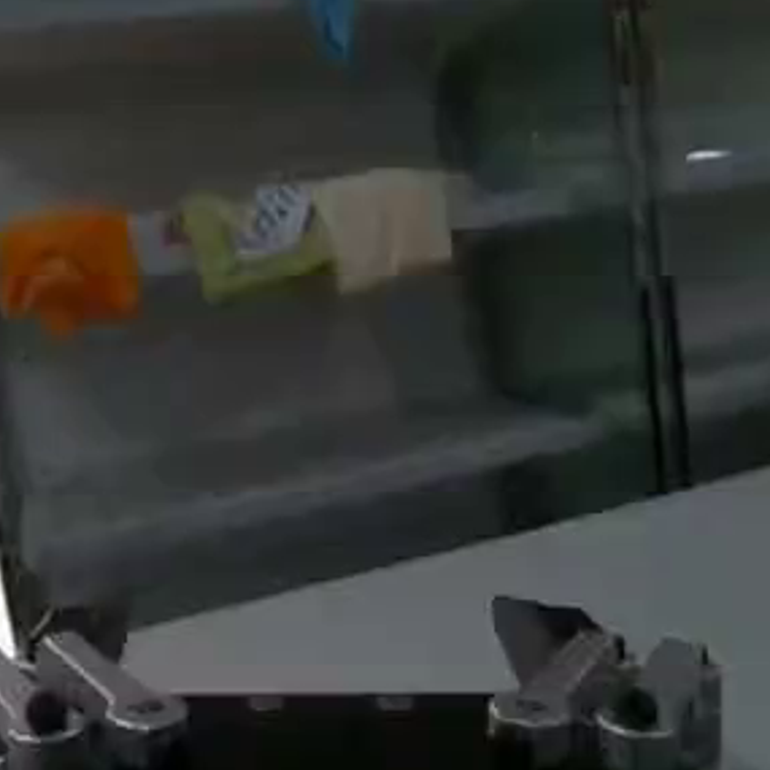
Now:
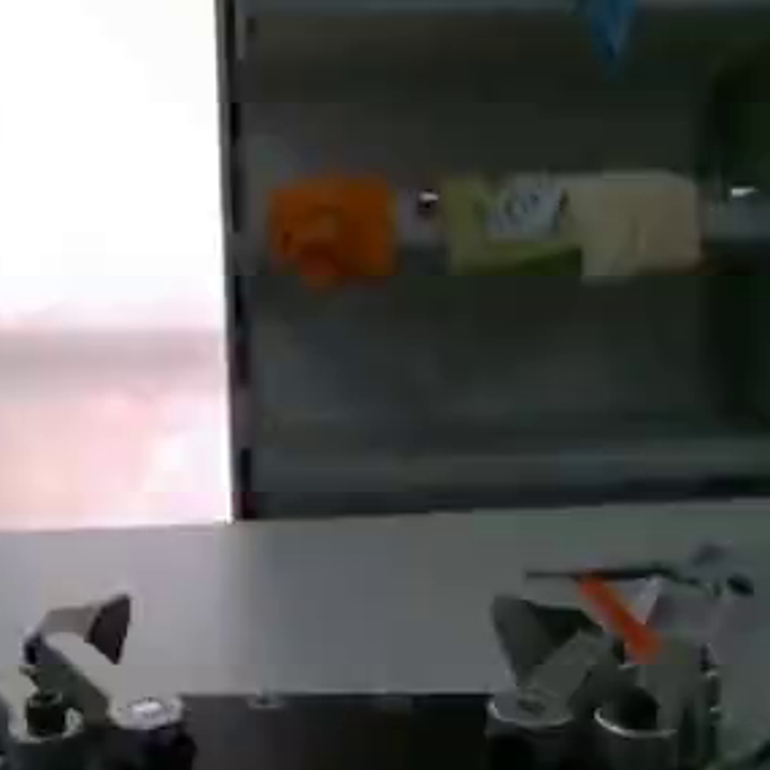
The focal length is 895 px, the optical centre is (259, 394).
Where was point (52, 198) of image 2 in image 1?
out of view
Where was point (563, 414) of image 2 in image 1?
[345, 418]
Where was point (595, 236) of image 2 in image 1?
[347, 244]
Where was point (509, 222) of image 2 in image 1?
[258, 241]
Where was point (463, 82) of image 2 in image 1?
[195, 87]
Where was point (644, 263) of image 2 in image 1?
[399, 265]
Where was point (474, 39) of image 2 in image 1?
[196, 43]
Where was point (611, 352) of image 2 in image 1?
[383, 348]
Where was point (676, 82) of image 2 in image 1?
[407, 70]
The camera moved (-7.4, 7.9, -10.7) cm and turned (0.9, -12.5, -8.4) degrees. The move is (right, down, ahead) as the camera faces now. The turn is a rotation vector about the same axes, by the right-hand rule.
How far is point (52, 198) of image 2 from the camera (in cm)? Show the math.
Match in image 1: out of view, so can't triangulate
Depth ~ 185.9 cm
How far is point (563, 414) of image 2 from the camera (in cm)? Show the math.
Match in image 1: (345, 418)
Lens distortion: small
With the camera's turn undone = (345, 418) rotated by (-0.9, 12.5, 8.4) degrees = (543, 461)
Disparity in y = 461 - 414 = 47 px
Pixels from centre = 461 - 394 = 67 px
Depth = (focal length * move down - pixels from centre * move ahead) / disparity = (895 * 7.9 - 67 * (-10.7)) / 47 = (7070.5 - (-716.9)) / 47 = 7787.4 / 47 = 165.7 cm
